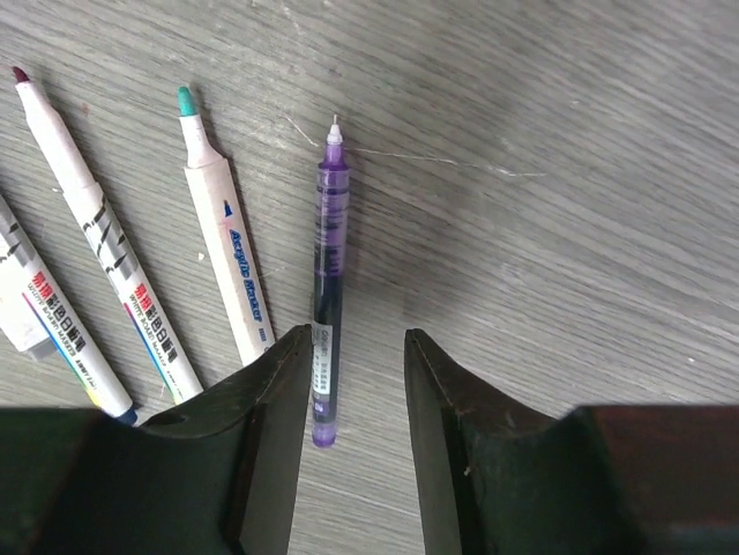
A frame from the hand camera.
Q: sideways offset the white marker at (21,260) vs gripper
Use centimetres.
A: left 10.6
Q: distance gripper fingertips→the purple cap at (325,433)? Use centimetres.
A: 4.8
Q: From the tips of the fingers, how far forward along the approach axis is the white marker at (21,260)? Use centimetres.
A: 1.4
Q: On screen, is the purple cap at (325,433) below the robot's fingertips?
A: yes
